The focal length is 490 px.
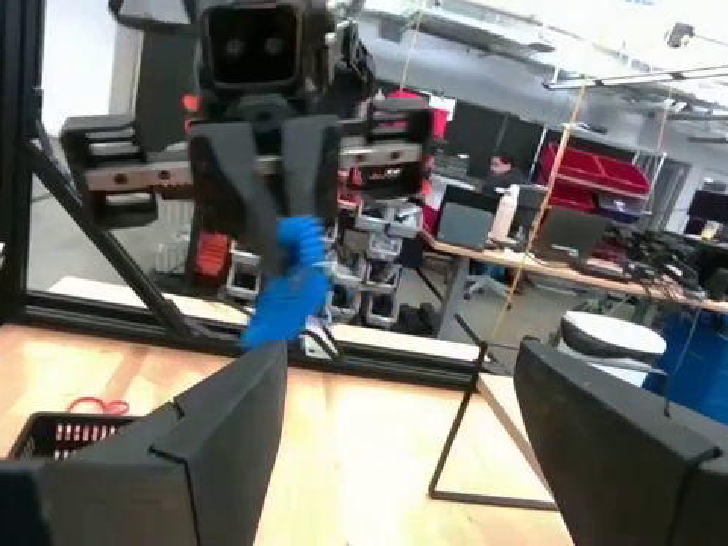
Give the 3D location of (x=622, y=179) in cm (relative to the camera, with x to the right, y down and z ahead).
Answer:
(222.3, -80.3, 425.7)

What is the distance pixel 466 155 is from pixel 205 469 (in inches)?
189.96

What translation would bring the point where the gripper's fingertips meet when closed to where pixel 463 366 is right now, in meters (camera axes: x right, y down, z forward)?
(0.154, 0.134, 0.696)

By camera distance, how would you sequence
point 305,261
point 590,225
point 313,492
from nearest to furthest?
1. point 305,261
2. point 313,492
3. point 590,225

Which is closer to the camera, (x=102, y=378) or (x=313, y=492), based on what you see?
(x=313, y=492)

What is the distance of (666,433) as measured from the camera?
6.5cm

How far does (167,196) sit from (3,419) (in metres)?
0.37

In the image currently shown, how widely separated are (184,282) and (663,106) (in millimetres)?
4610

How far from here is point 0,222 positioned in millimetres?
577

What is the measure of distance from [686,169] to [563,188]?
142.9cm

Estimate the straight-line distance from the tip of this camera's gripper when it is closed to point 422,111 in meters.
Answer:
0.19

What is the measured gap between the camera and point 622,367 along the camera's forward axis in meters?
2.04

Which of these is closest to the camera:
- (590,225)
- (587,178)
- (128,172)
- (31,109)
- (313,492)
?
(128,172)

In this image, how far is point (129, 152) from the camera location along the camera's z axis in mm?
235

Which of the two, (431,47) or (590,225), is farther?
(431,47)

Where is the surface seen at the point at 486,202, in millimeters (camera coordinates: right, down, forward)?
(582, -337, 2360)

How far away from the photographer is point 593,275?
8.455 feet

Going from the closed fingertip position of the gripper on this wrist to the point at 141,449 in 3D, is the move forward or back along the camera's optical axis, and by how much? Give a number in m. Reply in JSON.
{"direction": "back", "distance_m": 0.050}

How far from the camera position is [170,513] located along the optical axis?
0.176 ft

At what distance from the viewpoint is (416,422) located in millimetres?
641

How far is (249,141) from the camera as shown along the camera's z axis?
225mm

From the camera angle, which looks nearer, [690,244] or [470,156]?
[690,244]

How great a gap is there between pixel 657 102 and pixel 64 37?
5.50 meters

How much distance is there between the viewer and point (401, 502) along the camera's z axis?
0.49 m

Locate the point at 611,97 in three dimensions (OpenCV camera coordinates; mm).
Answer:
(2355, -1666, 4699)

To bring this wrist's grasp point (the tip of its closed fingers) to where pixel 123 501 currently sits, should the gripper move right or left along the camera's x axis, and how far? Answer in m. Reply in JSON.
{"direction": "left", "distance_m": 0.030}

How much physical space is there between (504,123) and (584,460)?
498.8 centimetres
